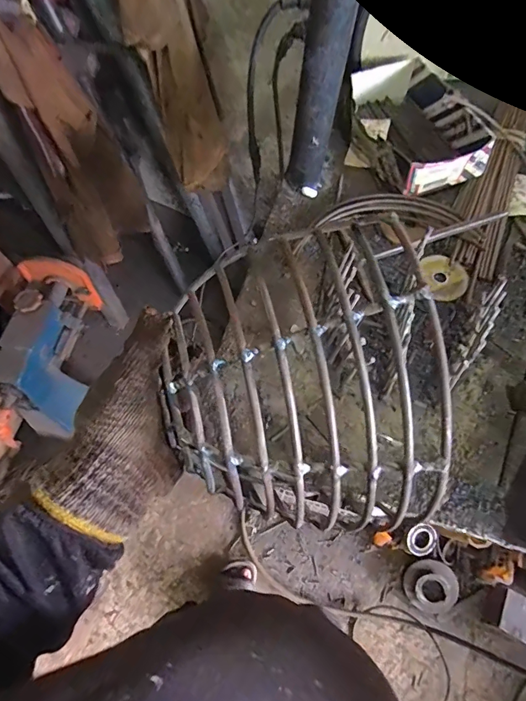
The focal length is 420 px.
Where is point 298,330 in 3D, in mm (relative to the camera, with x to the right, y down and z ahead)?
(43, -24, 513)

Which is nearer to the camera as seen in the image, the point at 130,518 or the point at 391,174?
the point at 130,518

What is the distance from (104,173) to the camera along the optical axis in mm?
939

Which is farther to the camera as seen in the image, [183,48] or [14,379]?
[14,379]

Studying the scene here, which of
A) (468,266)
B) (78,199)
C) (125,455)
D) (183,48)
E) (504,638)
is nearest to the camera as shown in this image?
(125,455)

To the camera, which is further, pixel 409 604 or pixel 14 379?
pixel 409 604

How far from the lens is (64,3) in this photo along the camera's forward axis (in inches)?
35.46

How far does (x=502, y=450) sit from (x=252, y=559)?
3.017ft

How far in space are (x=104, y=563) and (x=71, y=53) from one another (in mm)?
1059

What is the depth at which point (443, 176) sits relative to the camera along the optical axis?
23.02 inches

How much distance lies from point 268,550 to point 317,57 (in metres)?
1.15

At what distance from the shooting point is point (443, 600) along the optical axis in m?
1.10

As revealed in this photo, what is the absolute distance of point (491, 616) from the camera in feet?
3.55

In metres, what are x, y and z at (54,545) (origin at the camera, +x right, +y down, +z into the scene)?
(-0.130, 0.122, 0.263)

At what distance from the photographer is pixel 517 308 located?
54.3cm

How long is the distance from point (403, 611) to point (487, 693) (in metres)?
0.26

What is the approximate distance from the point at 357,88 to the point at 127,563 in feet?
4.16

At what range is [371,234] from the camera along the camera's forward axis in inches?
23.26

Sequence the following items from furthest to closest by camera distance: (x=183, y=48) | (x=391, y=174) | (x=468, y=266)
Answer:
(x=183, y=48) → (x=391, y=174) → (x=468, y=266)

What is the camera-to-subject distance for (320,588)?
1.17 metres

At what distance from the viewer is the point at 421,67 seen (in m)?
0.68

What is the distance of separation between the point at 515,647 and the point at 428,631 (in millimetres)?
200

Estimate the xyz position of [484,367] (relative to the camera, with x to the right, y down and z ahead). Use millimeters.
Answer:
(266, 20, 507)
